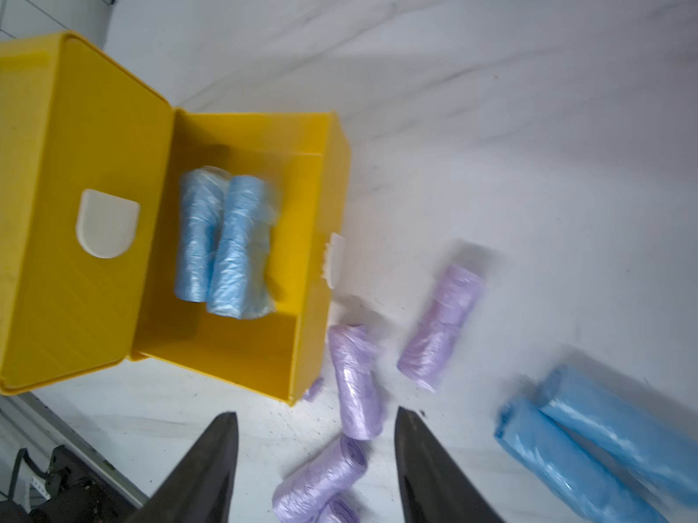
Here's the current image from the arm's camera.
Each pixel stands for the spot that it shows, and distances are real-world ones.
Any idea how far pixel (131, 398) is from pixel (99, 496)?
Approx. 5.3 in.
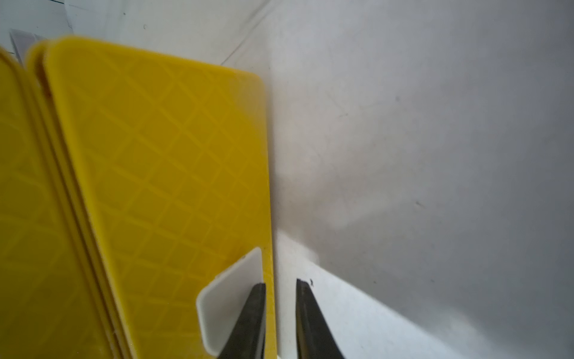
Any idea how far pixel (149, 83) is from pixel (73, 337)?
Approx. 3.1 in.
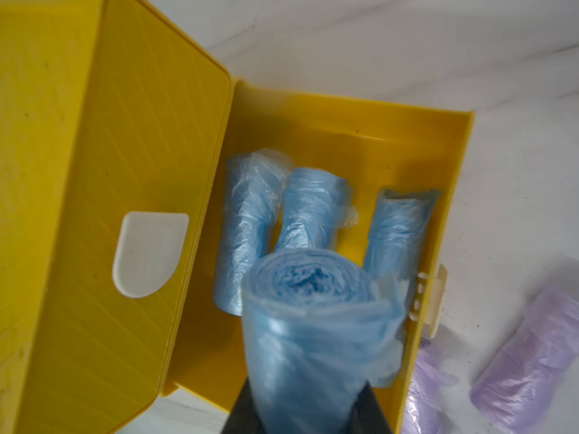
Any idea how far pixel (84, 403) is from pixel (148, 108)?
Approx. 4.9 in.
